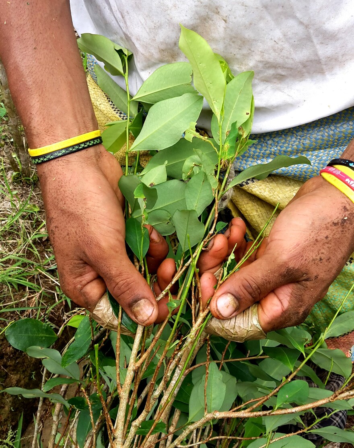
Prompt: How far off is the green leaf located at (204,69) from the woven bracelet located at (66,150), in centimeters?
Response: about 13.4 centimeters

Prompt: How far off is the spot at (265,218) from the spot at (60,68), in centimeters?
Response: about 25.8 centimeters

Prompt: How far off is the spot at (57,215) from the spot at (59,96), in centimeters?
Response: about 10.5 centimeters

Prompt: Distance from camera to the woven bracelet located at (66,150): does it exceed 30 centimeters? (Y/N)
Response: Y

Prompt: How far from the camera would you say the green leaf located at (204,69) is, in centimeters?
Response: about 42.4 centimeters

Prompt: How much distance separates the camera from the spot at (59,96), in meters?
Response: about 0.458 meters

